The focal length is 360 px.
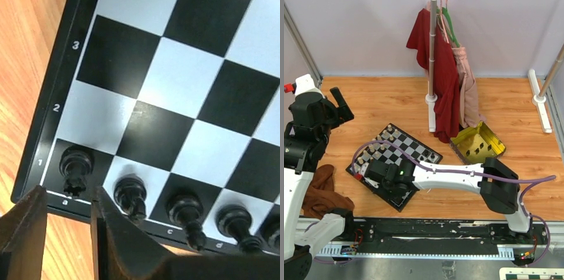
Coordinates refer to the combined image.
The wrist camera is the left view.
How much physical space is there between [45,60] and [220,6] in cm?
8.6

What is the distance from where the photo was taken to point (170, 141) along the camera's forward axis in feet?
0.615

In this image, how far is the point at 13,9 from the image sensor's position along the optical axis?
16.6cm

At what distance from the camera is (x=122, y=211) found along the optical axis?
0.189 m

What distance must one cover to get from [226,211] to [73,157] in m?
0.090

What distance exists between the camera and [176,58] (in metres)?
0.171

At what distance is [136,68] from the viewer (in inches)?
6.71

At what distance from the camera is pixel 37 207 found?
11.6 centimetres

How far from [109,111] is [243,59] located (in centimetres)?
6.7

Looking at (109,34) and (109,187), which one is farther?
(109,187)

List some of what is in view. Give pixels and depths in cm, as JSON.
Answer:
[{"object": "black rook", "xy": [75, 167], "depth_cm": 18.3}]

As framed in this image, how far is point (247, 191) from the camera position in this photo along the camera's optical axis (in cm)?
20.5

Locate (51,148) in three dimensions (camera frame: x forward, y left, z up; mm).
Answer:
(180, 46, -5)

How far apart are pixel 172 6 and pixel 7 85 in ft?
0.298

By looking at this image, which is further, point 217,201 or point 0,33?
point 217,201

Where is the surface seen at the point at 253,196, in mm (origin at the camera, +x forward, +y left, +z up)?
(207, -61, -31)

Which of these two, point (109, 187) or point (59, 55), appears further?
point (109, 187)

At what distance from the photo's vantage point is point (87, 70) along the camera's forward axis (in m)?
0.167
